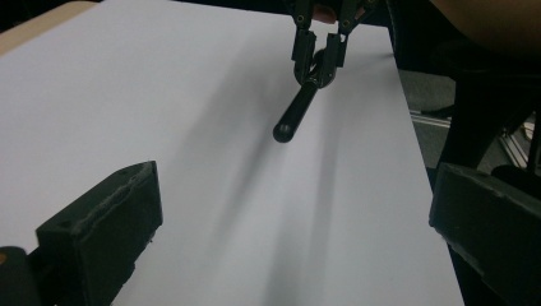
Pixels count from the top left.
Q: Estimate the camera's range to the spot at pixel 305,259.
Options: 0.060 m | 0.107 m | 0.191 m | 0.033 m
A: 0.191 m
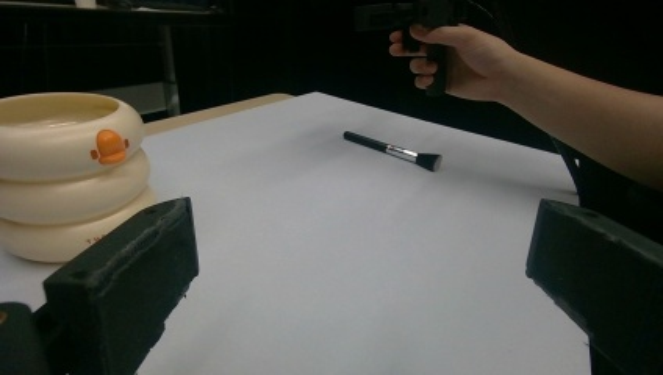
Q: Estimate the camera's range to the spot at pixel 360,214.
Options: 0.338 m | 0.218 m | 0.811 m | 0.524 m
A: 0.338 m
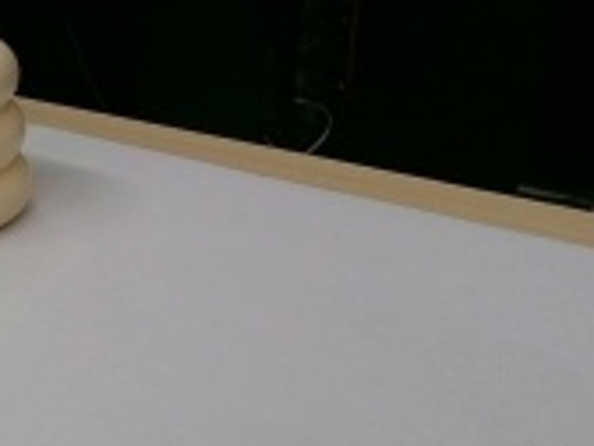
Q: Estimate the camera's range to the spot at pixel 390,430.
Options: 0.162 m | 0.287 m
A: 0.287 m
